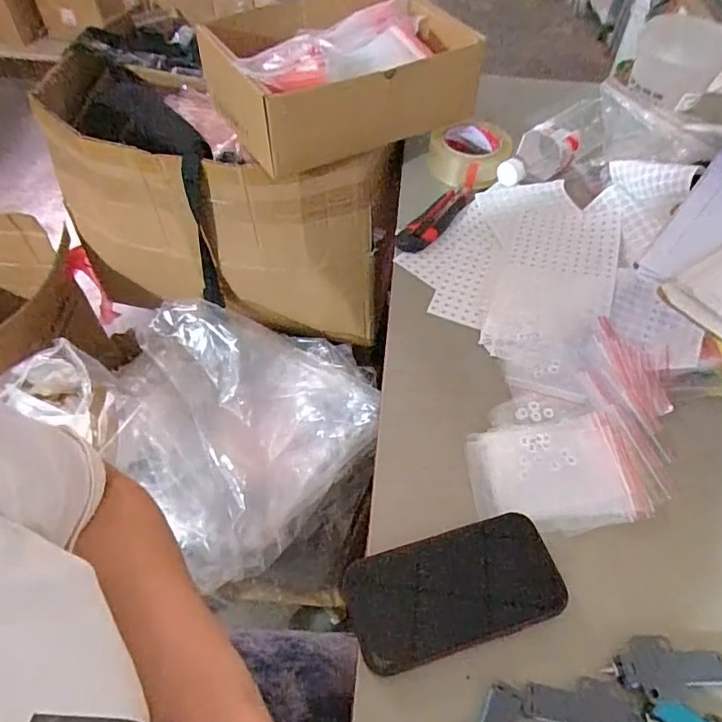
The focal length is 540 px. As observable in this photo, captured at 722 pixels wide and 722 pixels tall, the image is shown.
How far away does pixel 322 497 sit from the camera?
0.82 metres

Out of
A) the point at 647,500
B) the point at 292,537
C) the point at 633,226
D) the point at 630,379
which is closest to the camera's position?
the point at 647,500

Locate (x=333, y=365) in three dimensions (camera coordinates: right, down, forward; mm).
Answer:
(-46, 8, 917)

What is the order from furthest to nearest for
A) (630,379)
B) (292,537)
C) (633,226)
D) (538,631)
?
1. (292,537)
2. (633,226)
3. (630,379)
4. (538,631)

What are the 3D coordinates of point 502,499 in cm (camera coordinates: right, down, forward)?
(12.3, 12.0, 46.6)

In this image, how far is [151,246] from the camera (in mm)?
850

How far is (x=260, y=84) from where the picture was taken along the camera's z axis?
588mm

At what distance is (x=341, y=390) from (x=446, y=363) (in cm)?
35.2

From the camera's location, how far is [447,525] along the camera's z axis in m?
0.45

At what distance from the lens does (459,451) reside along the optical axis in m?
0.49

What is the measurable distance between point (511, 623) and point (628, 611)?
0.301ft

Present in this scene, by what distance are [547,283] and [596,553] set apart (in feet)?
1.02

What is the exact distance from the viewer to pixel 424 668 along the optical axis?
38.9 centimetres

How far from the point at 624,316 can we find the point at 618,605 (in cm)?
30.8

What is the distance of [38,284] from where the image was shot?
41.73 inches

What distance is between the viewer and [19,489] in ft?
0.90

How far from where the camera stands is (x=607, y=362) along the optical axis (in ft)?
1.82

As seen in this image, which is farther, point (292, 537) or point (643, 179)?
point (292, 537)

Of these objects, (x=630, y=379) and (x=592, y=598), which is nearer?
(x=592, y=598)

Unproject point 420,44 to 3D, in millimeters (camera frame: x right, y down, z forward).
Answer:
(79, -419, 712)

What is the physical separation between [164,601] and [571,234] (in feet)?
1.96

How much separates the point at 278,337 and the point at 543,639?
0.65 metres

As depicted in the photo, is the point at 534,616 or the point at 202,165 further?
the point at 202,165
